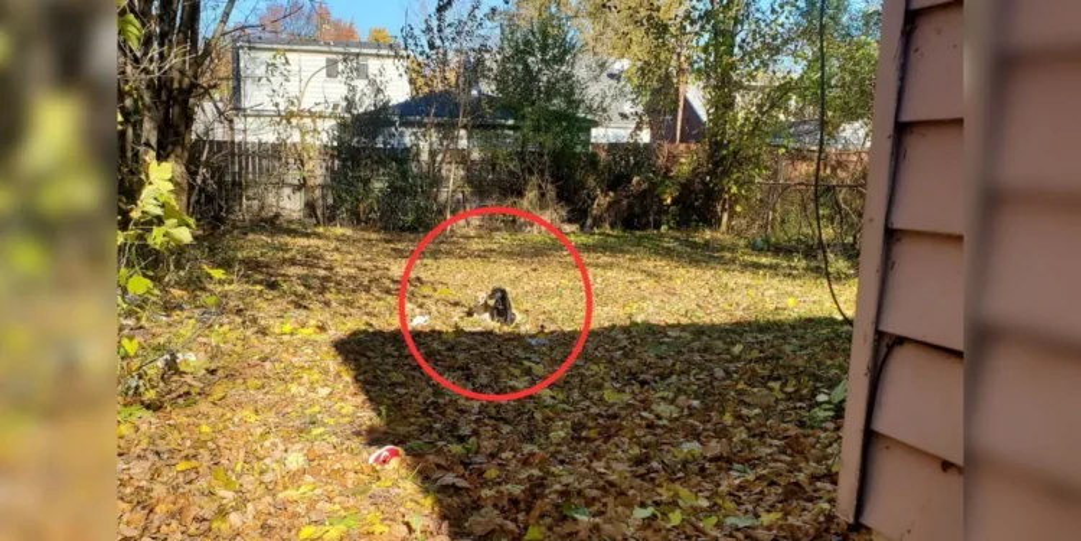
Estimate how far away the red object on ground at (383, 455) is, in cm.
298.4
